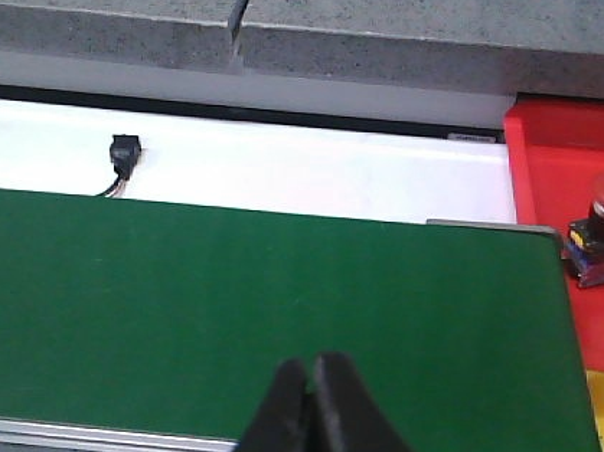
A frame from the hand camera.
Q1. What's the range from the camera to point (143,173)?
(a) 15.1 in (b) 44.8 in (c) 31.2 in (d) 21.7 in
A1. d

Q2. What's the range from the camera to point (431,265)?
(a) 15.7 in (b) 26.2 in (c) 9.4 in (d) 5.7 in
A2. a

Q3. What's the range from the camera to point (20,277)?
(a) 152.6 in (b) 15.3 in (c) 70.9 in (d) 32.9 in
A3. b

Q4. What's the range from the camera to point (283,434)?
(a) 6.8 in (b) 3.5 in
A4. b

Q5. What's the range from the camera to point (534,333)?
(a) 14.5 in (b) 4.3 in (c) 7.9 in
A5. a

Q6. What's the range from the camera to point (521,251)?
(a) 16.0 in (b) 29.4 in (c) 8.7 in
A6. a

